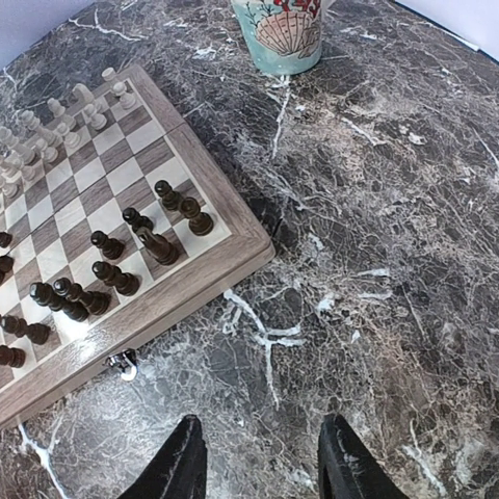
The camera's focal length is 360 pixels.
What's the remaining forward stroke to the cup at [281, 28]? 27.2 centimeters
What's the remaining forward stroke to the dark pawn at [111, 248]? 16.4 centimeters
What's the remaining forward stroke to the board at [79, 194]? 22.0 centimeters
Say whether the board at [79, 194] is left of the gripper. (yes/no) Yes
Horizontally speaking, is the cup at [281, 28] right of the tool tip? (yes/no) Yes
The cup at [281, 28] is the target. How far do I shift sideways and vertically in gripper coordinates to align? Right: 1.7 centimeters, up: 14.6 centimeters
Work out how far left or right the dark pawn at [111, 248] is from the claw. Left: 11.2 centimeters
